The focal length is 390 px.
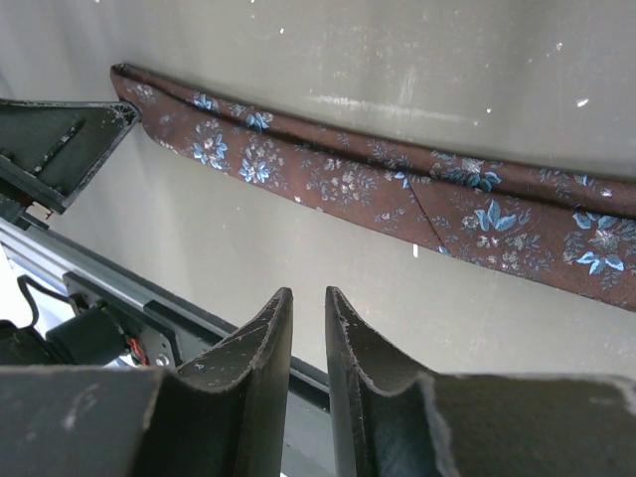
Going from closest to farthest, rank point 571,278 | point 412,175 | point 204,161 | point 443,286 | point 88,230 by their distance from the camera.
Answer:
point 571,278 → point 412,175 → point 443,286 → point 204,161 → point 88,230

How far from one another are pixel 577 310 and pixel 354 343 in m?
0.123

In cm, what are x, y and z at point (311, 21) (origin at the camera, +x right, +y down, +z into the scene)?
(-0.3, -9.9, 17.3)

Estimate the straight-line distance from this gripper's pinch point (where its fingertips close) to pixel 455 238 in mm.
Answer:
66

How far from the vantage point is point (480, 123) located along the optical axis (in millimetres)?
152

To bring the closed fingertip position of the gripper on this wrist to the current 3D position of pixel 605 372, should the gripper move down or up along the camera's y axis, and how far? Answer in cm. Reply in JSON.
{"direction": "down", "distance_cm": 3.6}

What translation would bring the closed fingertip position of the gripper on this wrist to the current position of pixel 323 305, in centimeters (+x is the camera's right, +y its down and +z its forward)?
(0.7, 2.0, 9.8)

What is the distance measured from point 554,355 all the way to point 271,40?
0.650 feet

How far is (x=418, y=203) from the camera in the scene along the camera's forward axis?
0.168 metres

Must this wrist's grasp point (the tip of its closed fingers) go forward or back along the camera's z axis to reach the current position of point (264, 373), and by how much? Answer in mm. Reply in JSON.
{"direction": "back", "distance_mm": 77}

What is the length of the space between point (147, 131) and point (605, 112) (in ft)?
0.823

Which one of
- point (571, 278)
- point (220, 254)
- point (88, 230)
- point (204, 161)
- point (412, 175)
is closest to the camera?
point (571, 278)

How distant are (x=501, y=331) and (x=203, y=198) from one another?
20.0 centimetres

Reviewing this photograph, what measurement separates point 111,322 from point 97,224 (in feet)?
0.349

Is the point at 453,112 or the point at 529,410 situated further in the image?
the point at 453,112

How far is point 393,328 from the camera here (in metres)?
0.222

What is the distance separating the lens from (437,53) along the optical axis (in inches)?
5.90

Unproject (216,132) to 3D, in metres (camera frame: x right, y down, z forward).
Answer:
(-0.059, -0.063, 0.226)

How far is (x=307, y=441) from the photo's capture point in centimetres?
31.9

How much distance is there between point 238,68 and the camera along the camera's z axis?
0.674 feet

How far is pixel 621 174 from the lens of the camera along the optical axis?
0.134 meters

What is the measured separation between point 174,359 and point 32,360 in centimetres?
12.0

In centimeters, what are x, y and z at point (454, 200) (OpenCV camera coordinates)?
(5.6, -1.7, 15.8)

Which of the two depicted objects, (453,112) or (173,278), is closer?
(453,112)

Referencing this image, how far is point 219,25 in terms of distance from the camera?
201 mm

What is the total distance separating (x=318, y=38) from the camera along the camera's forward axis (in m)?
0.174
